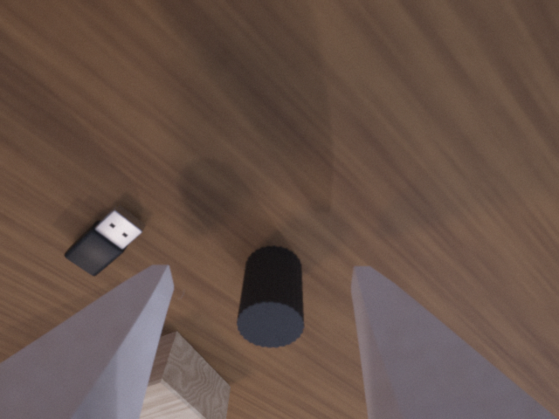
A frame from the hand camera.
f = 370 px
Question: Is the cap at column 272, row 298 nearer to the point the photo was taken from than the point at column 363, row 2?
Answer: no

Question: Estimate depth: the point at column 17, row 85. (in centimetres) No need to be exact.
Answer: approx. 11 cm

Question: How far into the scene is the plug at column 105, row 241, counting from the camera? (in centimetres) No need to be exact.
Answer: approx. 13 cm

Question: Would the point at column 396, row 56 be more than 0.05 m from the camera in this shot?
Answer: yes

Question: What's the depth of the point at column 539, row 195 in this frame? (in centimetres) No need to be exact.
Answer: approx. 13 cm

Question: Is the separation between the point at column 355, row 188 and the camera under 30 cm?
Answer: yes

